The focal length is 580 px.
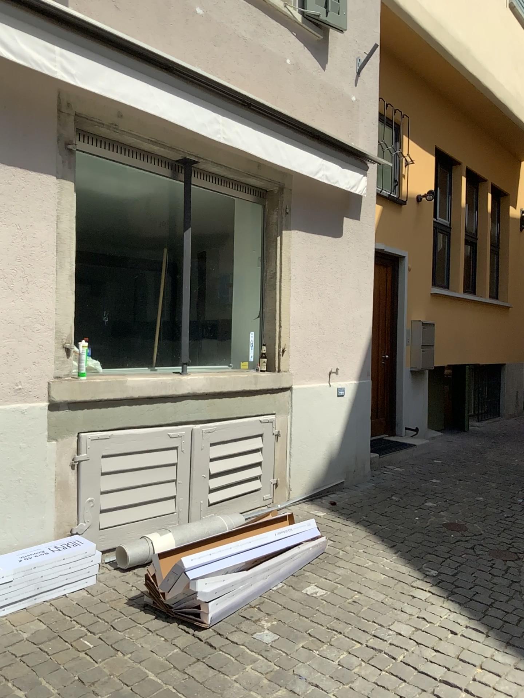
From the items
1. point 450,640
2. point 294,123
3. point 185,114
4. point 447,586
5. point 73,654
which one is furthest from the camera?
point 294,123

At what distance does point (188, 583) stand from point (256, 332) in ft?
7.83

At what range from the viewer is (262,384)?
182 inches

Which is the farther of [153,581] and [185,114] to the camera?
[185,114]

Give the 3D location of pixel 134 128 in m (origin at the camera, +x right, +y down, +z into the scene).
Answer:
(-0.82, -1.39, 3.70)

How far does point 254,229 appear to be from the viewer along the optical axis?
4891 millimetres

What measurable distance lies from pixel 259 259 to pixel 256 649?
3039 mm

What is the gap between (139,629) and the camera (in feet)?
9.14

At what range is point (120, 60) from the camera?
338cm

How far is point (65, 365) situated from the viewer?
3346 millimetres

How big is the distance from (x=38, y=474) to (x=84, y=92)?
2.14 meters

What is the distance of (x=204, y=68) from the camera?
159 inches

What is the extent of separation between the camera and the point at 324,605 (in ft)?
10.3

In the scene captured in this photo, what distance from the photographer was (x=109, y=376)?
3.66 metres

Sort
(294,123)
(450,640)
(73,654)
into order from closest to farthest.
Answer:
(73,654)
(450,640)
(294,123)

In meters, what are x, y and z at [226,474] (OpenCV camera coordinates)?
(-0.27, 0.96, 4.37)

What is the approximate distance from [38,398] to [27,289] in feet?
1.97

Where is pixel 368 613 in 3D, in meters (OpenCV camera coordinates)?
(0.56, 1.41, 3.08)

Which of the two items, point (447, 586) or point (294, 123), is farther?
point (294, 123)

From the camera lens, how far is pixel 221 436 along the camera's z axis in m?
4.30

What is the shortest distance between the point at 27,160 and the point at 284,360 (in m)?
2.53

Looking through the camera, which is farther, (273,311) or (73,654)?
(273,311)

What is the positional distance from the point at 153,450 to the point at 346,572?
56.9 inches
